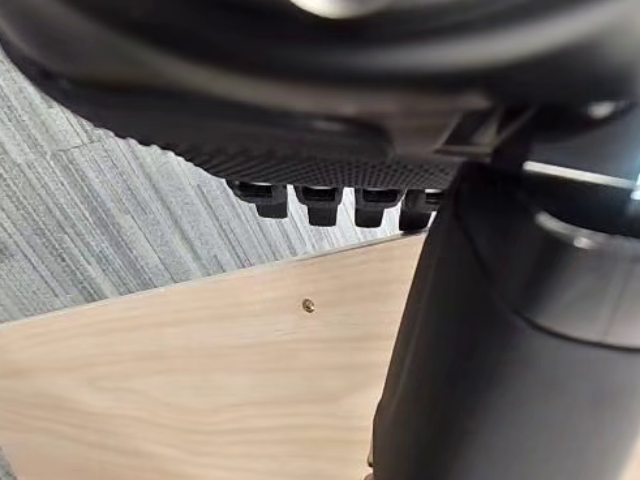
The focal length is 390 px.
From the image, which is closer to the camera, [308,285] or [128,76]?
[128,76]

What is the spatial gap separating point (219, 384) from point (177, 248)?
730 mm

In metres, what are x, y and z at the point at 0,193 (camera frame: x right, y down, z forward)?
(-0.515, -0.073, 0.685)

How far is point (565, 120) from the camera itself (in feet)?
0.14

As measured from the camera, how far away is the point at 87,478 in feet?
1.31

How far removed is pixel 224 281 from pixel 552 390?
19.6cm

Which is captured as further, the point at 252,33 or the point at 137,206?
the point at 137,206

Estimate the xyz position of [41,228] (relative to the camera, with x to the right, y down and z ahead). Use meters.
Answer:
(-0.477, -0.017, 0.720)

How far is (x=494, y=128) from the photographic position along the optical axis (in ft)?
0.16

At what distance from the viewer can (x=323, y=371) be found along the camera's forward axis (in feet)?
0.67

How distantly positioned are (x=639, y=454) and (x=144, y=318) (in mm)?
277

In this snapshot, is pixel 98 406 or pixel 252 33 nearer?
pixel 252 33

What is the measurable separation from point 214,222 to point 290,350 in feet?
2.84

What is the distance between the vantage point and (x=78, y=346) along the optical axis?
0.33m

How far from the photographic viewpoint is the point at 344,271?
17.9cm

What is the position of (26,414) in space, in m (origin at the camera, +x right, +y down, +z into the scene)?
(-0.306, 0.183, 0.425)

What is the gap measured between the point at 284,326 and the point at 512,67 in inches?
7.27

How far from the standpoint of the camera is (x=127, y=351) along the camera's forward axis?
293 millimetres

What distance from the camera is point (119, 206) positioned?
84.0 centimetres

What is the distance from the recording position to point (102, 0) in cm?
4.3

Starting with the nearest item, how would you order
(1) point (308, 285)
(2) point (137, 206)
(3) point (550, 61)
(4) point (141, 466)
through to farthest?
1. (3) point (550, 61)
2. (1) point (308, 285)
3. (4) point (141, 466)
4. (2) point (137, 206)

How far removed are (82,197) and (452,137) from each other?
2.859 feet

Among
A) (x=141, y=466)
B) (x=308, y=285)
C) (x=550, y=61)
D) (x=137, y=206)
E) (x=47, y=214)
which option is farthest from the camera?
(x=137, y=206)
